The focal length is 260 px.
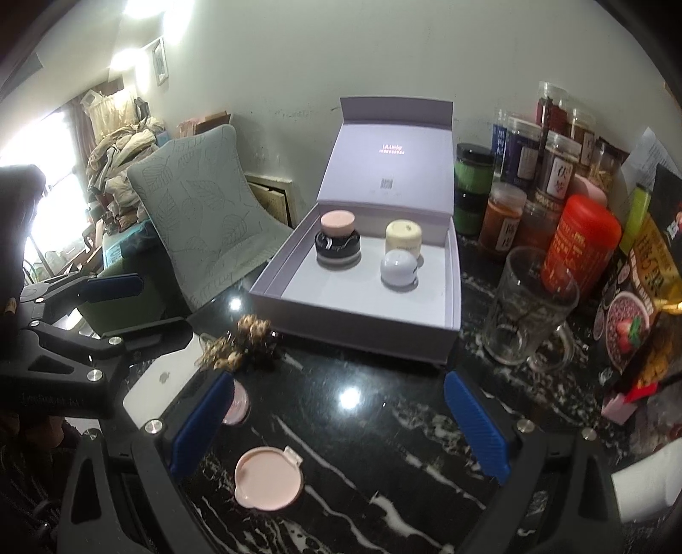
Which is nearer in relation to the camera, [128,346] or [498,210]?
[128,346]

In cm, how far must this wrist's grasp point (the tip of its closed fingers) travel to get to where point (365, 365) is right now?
15.1

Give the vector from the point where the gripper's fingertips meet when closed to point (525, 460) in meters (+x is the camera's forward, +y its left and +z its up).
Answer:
(-0.080, -0.052, -0.011)

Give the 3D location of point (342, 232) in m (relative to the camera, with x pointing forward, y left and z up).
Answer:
(0.373, -0.006, 0.091)

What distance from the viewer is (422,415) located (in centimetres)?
22.8

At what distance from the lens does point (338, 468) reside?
19.8cm

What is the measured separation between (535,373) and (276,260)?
0.35 meters

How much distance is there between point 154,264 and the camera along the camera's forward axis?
81.5 centimetres

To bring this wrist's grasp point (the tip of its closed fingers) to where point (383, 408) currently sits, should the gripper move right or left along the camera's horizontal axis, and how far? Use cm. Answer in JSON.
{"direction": "right", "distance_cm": 4.2}

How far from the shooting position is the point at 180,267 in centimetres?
75.0

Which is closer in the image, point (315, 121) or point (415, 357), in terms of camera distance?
point (415, 357)

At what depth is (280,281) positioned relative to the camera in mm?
342

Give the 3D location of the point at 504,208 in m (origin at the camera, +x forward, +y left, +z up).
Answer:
(0.319, -0.246, 0.129)

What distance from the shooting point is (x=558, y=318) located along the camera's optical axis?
17.4 cm

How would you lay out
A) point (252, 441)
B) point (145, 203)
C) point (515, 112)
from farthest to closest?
point (145, 203) → point (515, 112) → point (252, 441)

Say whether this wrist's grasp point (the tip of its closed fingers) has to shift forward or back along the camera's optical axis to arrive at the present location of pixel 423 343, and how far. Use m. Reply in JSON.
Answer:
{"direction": "forward", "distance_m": 0.121}

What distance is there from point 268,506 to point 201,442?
146mm

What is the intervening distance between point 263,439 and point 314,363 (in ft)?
0.33

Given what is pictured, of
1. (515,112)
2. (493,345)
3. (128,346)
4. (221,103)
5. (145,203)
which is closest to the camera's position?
(128,346)

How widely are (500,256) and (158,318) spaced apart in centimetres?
120.5

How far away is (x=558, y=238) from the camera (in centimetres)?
27.8

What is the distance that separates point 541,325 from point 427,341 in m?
0.12

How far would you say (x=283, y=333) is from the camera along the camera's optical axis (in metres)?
0.31

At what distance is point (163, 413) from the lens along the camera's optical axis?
227mm

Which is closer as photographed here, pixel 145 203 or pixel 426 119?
pixel 426 119

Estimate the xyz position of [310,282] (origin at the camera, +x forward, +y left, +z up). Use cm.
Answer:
(36.6, 4.0, 1.7)

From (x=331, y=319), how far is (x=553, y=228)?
36.8 cm
